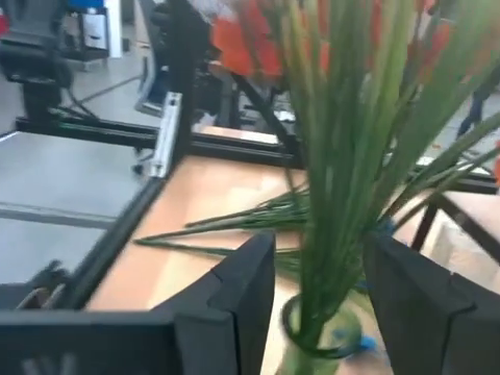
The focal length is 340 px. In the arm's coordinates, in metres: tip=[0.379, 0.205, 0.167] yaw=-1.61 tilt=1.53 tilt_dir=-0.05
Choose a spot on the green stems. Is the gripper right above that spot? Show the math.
Green stems: at (338, 156)
Spot straight below the gripper: (322, 243)
Gap right in the picture ≈ 0.000 m
Gap up in the picture ≈ 0.001 m
Picture right, in the arm's axes = (cos(yaw), sin(yaw)) = (cos(-1.61), sin(-1.61)) = (-0.039, -0.999)
Picture up, in the arm's axes = (-sin(yaw), cos(yaw)) = (0.999, -0.039)
Move = gap right × picture right + gap up × picture up = 0.000 × (-0.039, -0.999) + 0.001 × (0.999, -0.039) = (0.001, 0.000) m
New position = tip + move = (0.379, 0.205) + (0.001, 0.000) = (0.380, 0.205) m
Length of the move = √(0.001² + 0.000²) = 0.001 m
Lined up (within 0.02 m)? 0.001 < 0.02, so yes
